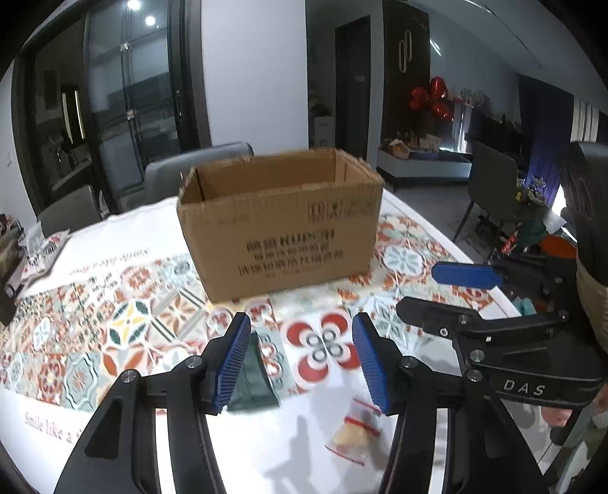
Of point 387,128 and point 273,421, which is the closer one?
point 273,421

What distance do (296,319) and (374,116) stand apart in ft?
8.82

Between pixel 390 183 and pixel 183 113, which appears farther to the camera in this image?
pixel 390 183

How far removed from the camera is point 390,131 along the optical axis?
85.68 inches

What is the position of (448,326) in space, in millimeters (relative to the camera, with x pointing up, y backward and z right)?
(-34, -97, 74)

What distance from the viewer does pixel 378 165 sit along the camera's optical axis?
238.4 centimetres

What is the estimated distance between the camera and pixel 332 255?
29.6 centimetres

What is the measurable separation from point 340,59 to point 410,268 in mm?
3509

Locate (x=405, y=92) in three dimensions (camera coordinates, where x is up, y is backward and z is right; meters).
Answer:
(1.796, -1.872, 1.132)

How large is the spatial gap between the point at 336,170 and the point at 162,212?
1.507ft

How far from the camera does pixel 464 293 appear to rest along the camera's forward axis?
0.30 m

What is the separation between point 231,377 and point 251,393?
0.502 feet

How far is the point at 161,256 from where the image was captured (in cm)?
39.3

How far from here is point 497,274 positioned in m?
0.12

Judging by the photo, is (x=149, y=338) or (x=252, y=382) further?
(x=149, y=338)

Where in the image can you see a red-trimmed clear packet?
(355, 429)

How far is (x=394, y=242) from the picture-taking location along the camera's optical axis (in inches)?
15.98

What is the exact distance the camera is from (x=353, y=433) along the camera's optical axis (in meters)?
0.17
